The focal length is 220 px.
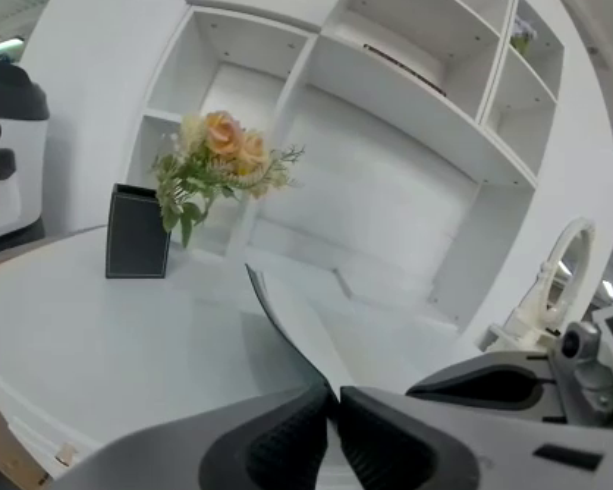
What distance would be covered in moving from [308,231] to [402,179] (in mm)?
356

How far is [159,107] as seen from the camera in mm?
421

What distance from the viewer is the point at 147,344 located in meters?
0.19

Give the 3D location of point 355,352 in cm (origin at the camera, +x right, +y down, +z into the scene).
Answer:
(7.4, 16.6, 30.8)

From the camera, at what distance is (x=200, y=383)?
0.573ft

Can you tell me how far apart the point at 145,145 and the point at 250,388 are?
52.7 centimetres

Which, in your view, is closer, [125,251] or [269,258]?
[125,251]

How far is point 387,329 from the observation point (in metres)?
0.43

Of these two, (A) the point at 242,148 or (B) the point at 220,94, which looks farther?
(B) the point at 220,94

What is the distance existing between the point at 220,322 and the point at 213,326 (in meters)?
0.01

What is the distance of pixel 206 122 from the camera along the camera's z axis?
190 mm

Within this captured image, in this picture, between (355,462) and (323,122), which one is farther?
(323,122)

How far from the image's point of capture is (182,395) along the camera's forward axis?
0.511 ft

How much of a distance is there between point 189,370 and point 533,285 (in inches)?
58.77

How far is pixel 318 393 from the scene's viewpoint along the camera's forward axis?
0.286ft

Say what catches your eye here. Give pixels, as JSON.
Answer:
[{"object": "raised dark cover", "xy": [291, 335]}]

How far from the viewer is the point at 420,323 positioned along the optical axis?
53.0cm

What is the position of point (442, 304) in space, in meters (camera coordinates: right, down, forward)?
(0.492, 0.208, 0.694)
